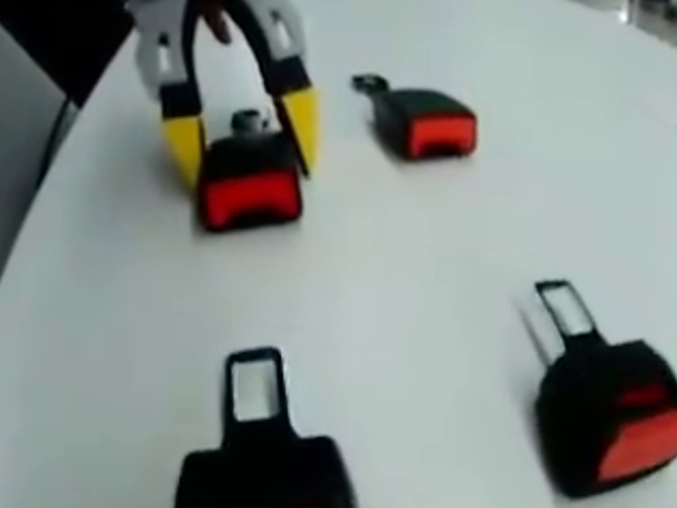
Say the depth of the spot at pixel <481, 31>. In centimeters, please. Looks like 57.8cm.
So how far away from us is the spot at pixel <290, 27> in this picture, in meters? Close to 0.245m.
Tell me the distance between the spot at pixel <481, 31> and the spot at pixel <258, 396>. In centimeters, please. About 61.2cm apart.
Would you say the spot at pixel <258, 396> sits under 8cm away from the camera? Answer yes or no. no
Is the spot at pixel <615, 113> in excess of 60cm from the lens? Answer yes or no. no
